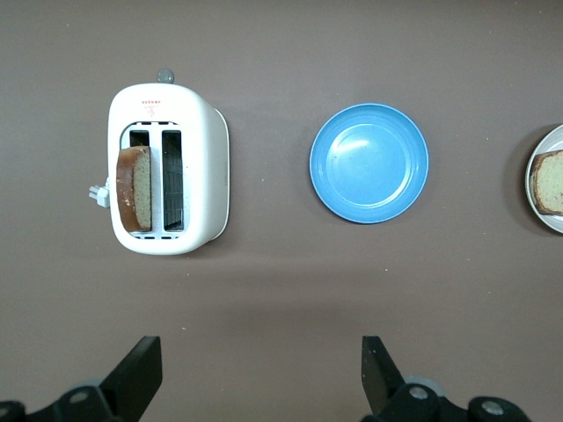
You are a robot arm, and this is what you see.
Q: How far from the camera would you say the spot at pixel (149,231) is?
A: About 43.9 centimeters from the camera.
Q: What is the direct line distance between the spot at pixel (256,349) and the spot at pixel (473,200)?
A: About 47.0 centimeters apart.
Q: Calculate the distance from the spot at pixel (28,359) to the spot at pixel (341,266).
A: Around 60.1 centimeters, point to point.
